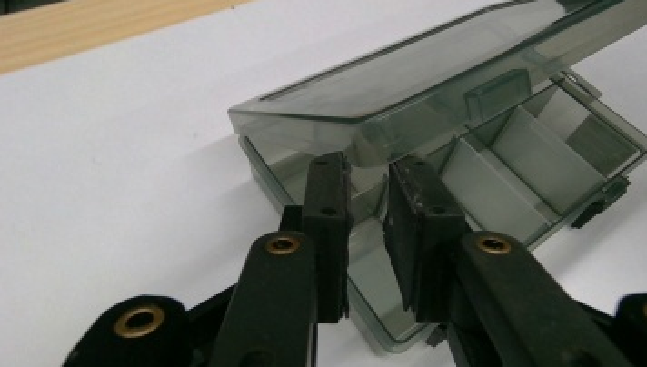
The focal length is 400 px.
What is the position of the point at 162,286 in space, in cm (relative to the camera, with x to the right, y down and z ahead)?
(-8.1, 5.2, 20.1)

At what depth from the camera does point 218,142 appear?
0.252 m

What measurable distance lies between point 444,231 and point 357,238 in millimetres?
141

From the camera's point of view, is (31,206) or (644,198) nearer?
(31,206)

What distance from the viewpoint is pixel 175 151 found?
24.6 cm

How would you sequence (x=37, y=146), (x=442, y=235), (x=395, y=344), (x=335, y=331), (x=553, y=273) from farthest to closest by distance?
(x=37, y=146) → (x=553, y=273) → (x=335, y=331) → (x=395, y=344) → (x=442, y=235)

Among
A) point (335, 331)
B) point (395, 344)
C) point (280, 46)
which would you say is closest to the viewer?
point (395, 344)

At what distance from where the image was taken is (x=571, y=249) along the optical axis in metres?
0.223

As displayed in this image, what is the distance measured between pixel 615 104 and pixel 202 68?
0.312 m

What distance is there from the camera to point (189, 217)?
0.730ft

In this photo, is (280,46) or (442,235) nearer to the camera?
(442,235)

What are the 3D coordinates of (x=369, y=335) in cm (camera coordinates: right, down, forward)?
(2.3, 7.4, 19.1)

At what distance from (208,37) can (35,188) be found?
157 mm

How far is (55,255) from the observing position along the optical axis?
0.207 meters

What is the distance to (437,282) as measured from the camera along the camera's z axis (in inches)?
3.16

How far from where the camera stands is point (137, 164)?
0.239 meters

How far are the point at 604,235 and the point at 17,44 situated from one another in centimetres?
44.3

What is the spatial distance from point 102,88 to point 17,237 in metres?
0.111

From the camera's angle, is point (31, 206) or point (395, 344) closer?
point (395, 344)

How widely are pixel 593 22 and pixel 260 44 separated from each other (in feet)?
0.776

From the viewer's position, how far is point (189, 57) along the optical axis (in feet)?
0.958

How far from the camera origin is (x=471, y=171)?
0.691 ft

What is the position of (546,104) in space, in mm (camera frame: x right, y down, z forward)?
(146, -52, 252)
